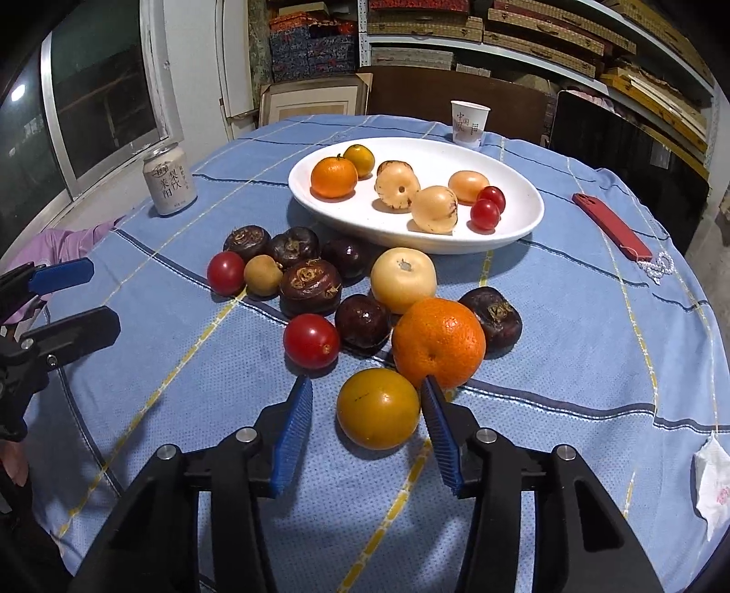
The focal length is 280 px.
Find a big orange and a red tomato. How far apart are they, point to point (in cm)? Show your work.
Big orange: pixel (439, 338), depth ≈ 12.1 cm
Red tomato: pixel (310, 336), depth ≈ 14.1 cm
Difference in the image plane ≈ 6.1 cm
Depth difference = 14.1 − 12.1 = 2.0 cm
Total distance = √(difference in the image plane² + depth difference²) = √(6.1² + 2.0²) = 6.4 cm
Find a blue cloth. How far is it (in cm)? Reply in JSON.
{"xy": [160, 371], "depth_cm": 15.1}
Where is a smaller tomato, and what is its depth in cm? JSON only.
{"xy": [485, 213], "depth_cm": 21.3}
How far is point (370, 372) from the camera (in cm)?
11.7
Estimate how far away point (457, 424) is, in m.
0.08
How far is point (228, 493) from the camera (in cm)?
5.2
